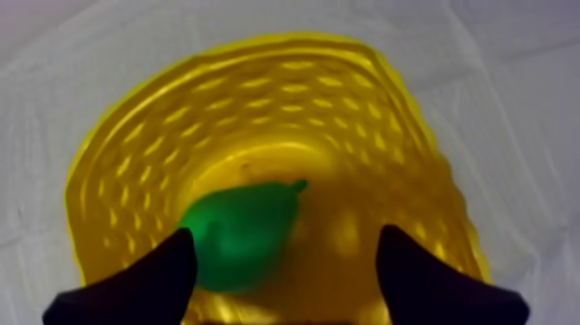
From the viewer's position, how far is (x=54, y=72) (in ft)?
0.914

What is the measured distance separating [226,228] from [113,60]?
0.225m

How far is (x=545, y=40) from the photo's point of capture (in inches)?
11.66

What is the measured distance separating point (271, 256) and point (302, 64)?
109 mm

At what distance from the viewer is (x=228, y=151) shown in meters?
0.247

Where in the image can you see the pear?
[242,234]

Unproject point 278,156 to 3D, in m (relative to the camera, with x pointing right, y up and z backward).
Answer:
(-0.016, 0.006, -0.252)

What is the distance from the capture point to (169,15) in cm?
29.3

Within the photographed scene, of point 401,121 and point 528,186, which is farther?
point 528,186

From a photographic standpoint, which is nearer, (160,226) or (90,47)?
(160,226)

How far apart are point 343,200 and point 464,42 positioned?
0.202 m

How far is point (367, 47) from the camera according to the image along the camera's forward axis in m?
0.162

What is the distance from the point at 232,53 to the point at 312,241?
138 mm

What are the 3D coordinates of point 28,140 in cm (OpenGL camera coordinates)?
(-27.3, 2.4, -25.8)

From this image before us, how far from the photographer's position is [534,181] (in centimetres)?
24.9

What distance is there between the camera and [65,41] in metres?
0.289

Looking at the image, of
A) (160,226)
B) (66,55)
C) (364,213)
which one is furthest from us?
(66,55)

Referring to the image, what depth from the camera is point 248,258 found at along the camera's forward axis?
173 mm
